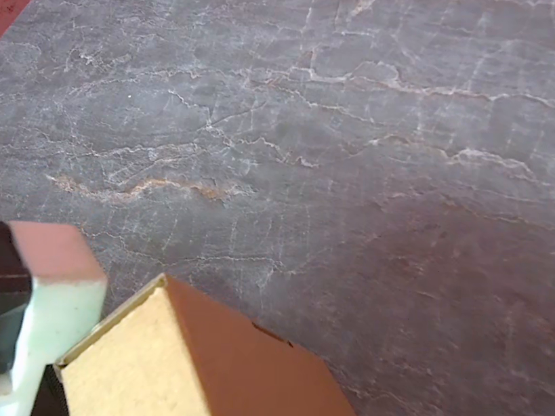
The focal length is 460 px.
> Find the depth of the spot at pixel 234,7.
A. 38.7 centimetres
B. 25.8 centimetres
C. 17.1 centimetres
A
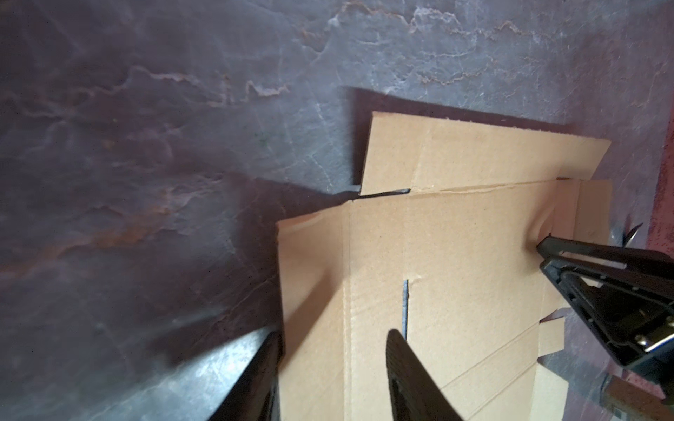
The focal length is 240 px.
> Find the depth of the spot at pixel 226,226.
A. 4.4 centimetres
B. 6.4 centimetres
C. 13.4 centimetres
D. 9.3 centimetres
D
